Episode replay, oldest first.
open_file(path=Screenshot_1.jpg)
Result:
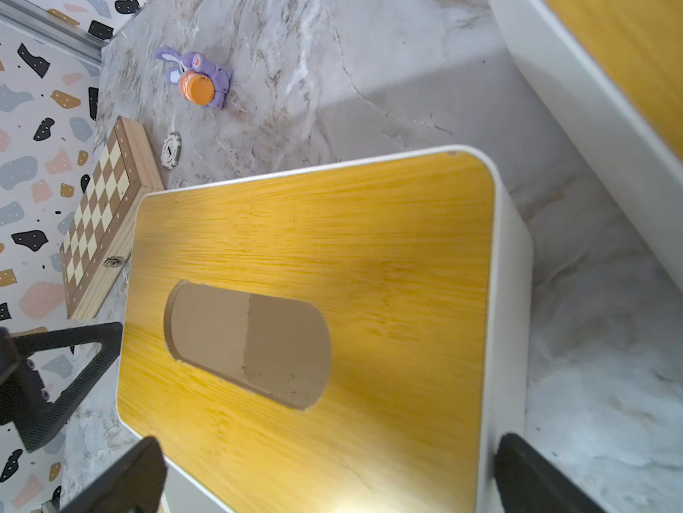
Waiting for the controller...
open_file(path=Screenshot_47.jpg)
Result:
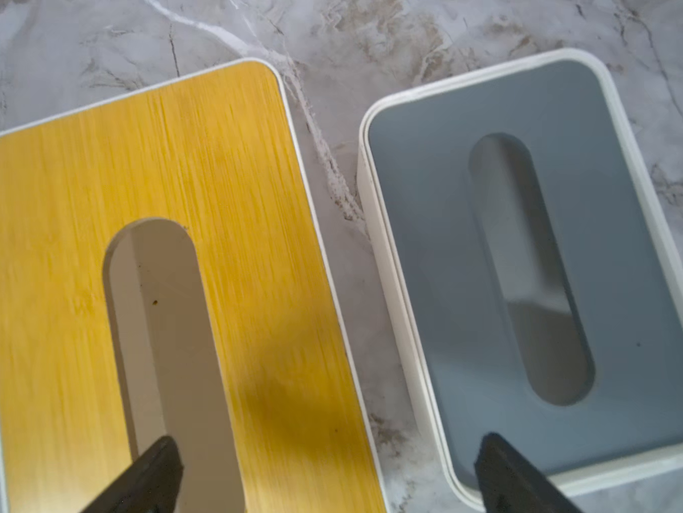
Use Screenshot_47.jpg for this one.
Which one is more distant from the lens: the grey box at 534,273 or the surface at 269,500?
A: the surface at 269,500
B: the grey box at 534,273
B: the grey box at 534,273
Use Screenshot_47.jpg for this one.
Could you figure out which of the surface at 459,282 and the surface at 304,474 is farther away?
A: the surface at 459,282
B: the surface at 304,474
A: the surface at 459,282
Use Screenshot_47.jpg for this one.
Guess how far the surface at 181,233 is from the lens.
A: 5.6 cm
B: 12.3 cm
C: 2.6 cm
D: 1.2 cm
B: 12.3 cm
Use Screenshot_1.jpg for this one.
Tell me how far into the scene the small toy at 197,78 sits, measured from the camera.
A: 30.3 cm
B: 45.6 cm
A: 30.3 cm
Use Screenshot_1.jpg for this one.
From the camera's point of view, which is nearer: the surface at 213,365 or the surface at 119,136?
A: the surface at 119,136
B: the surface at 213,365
B: the surface at 213,365
